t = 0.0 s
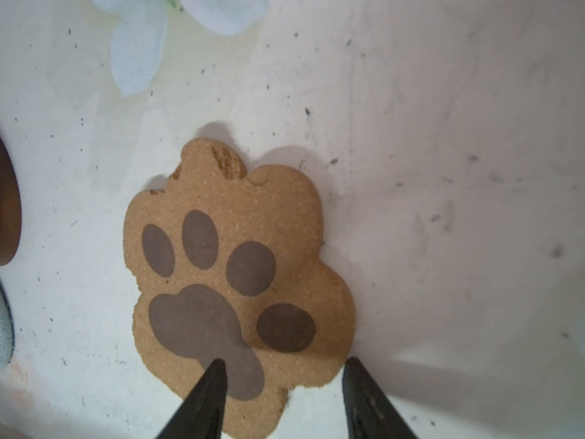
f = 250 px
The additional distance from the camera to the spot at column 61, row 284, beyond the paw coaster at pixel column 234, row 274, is six centimetres.
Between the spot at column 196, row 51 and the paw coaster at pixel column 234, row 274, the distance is nine centimetres.
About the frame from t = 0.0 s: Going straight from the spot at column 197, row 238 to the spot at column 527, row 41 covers twelve centimetres.
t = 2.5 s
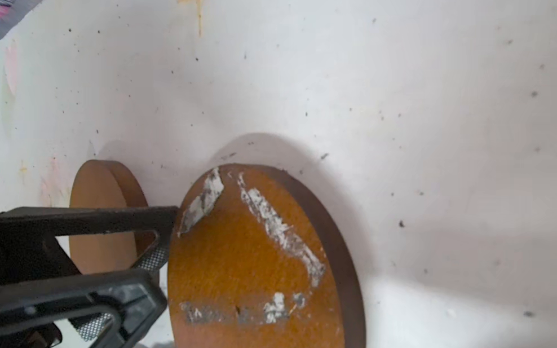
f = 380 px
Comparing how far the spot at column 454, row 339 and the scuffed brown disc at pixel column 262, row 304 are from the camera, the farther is the scuffed brown disc at pixel column 262, row 304.
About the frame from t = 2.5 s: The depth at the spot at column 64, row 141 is thirty-three centimetres.
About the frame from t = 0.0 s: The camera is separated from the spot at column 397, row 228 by eight centimetres.
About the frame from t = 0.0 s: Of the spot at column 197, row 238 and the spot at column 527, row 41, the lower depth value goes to the spot at column 527, row 41.
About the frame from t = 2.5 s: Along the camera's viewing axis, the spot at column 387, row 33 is eleven centimetres out.
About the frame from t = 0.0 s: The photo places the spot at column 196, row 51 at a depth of eleven centimetres.
